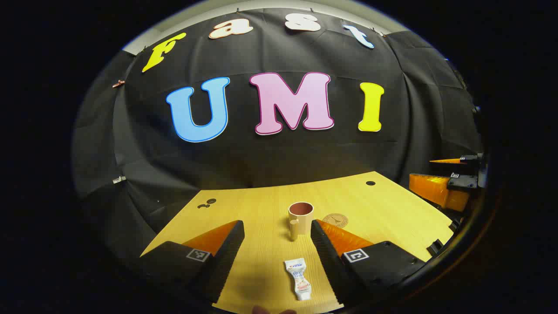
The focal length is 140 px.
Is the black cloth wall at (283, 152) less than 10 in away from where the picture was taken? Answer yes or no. No.
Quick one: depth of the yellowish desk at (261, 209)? 21.3 in.
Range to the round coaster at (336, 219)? 16.8 in.
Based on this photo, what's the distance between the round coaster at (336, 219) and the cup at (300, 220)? 6.6 in.
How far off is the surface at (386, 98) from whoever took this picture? 20.3 in.
